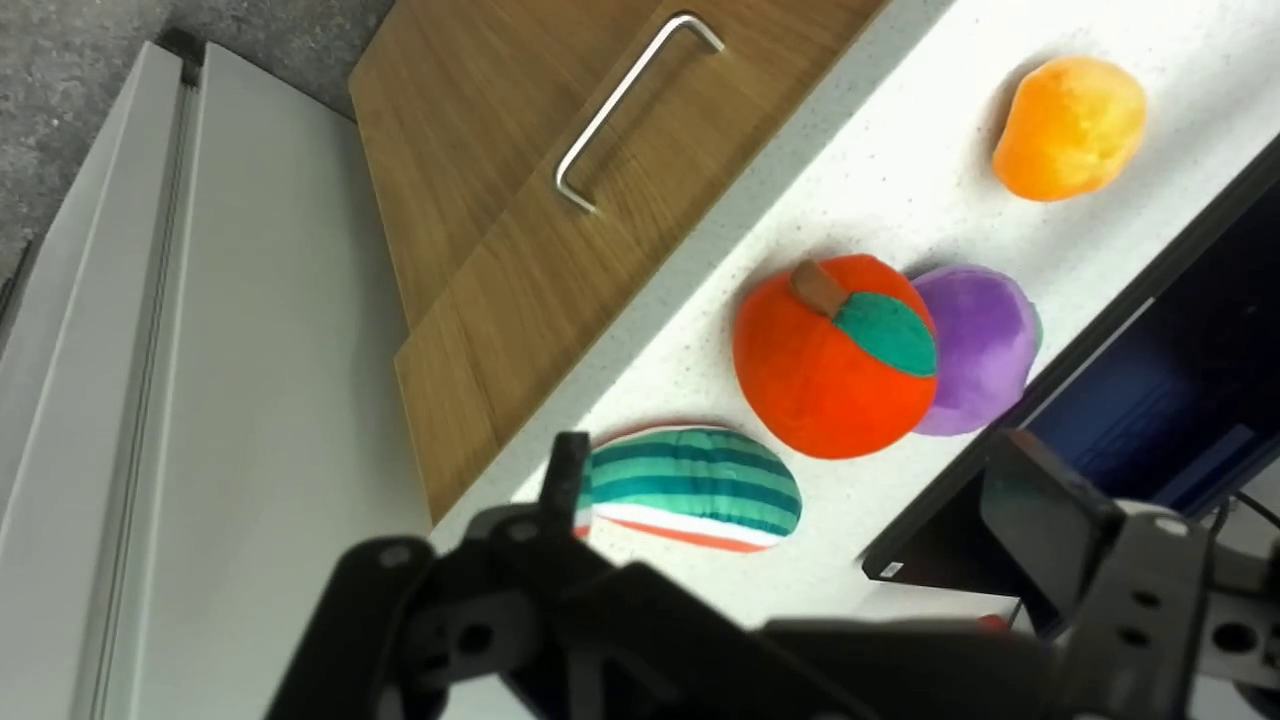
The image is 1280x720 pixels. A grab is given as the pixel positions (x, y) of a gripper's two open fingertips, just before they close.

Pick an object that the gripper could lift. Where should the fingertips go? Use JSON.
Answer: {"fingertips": [[678, 546], [752, 406]]}

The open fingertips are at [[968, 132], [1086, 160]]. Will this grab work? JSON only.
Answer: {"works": true}

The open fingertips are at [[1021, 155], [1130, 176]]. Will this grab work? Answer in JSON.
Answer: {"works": false, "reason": "finger_hits_object"}

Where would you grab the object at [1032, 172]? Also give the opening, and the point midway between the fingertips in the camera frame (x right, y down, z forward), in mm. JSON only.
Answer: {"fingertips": [[998, 223], [1112, 13]], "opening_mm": 86, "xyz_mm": [164, -95, 296]}

